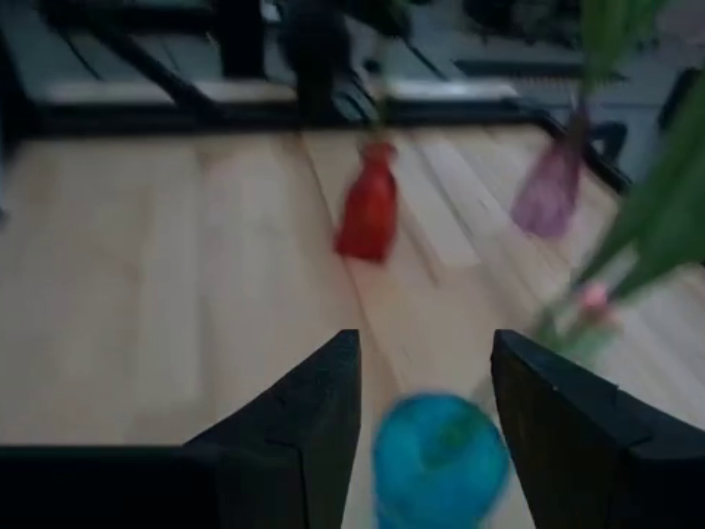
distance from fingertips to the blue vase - 137 mm
